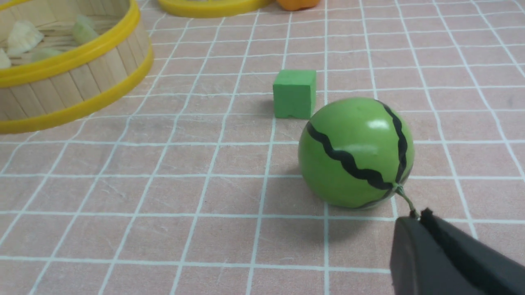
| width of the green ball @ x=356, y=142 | 75 mm |
